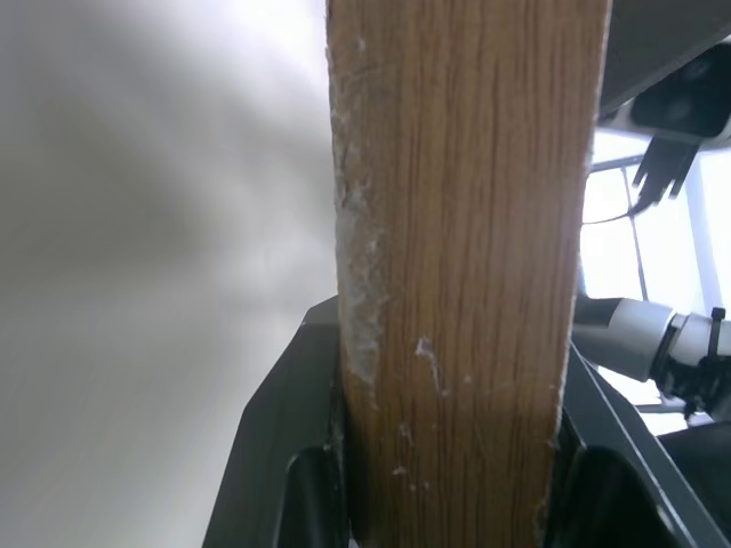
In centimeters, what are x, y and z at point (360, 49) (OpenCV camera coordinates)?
(-0.1, -2.8, 5.5)

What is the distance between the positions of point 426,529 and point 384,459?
0.040ft

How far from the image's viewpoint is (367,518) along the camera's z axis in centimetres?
6.4

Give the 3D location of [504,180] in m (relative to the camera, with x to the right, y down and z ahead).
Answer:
(0.017, -0.012, 0.056)

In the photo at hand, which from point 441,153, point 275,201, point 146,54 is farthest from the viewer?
point 275,201

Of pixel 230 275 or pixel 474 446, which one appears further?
pixel 230 275

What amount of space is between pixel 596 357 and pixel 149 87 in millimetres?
374

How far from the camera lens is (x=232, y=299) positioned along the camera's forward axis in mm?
157

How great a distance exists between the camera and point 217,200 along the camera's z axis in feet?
0.50

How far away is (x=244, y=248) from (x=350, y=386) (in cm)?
11.3

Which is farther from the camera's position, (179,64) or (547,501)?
(179,64)

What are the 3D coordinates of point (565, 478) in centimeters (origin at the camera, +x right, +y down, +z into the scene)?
(2.7, 2.7, 6.0)

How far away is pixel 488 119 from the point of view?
0.06 meters

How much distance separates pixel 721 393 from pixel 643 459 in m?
0.35

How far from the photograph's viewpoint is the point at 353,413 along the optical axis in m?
0.06

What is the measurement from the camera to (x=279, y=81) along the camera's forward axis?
0.19 meters

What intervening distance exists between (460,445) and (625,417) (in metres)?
0.02

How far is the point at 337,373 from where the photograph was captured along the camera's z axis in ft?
0.22

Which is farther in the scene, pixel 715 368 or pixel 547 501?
pixel 715 368

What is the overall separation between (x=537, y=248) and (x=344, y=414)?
0.114ft

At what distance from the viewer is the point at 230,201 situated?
0.16m

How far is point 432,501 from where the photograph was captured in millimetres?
62

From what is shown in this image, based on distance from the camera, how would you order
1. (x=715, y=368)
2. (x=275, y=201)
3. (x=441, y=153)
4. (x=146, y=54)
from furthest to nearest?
(x=715, y=368) → (x=275, y=201) → (x=146, y=54) → (x=441, y=153)
